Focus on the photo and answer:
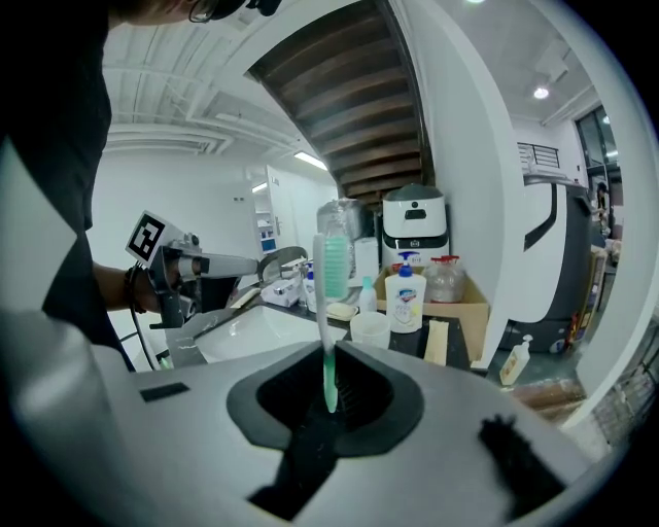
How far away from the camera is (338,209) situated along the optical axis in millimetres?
1514

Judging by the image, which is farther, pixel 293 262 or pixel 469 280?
pixel 469 280

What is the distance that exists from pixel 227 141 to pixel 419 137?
2.407 m

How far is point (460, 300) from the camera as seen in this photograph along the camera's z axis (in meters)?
0.772

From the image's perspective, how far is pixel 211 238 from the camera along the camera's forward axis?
1.833 metres

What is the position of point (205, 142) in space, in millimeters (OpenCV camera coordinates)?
(-1671, -1602, 1409)

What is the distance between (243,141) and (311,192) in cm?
192.2

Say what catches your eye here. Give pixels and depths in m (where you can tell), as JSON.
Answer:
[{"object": "cup", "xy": [369, 328], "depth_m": 0.295}, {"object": "toothbrush", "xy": [331, 276]}]

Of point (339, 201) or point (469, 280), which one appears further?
point (339, 201)

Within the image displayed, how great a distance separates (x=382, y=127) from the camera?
1.346m

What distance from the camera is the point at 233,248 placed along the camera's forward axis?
2.112 meters

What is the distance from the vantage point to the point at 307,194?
350.5 centimetres

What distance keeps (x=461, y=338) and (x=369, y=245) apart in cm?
84.3

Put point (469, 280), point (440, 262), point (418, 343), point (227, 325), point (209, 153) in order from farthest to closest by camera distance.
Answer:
point (209, 153), point (440, 262), point (469, 280), point (227, 325), point (418, 343)

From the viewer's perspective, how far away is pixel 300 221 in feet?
10.988

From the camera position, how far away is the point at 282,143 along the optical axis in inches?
83.00

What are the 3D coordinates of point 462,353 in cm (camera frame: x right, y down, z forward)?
(27.5, 19.0, 23.9)

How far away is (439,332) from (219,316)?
737mm
